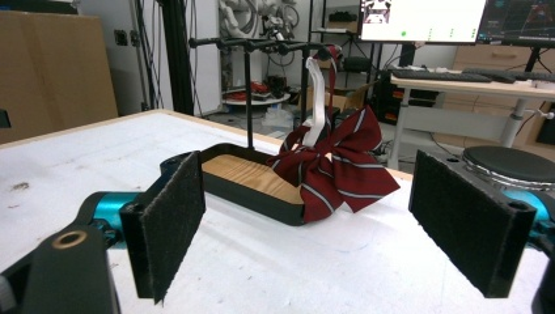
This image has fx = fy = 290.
Query: How far is the white strap at pixel (x=317, y=98) from me, looking through this camera?
A. 29.0 centimetres
B. 60.9 centimetres
Result: A. 29.0 centimetres
Query: Estimate how far from the lens pixel (x=187, y=147) is.
A. 52.3 centimetres
B. 34.6 centimetres
Result: A. 52.3 centimetres
Query: What is the depth value of pixel (x=511, y=223)?
A. 6.0 centimetres
B. 9.0 centimetres
Result: A. 6.0 centimetres
Query: How far from the camera would you say pixel (x=380, y=73) is?
A. 480.2 centimetres
B. 283.1 centimetres
Result: B. 283.1 centimetres
Query: Is pixel (x=98, y=111) or pixel (x=220, y=42) the nearer one?
A. pixel (x=98, y=111)
B. pixel (x=220, y=42)
Result: B. pixel (x=220, y=42)
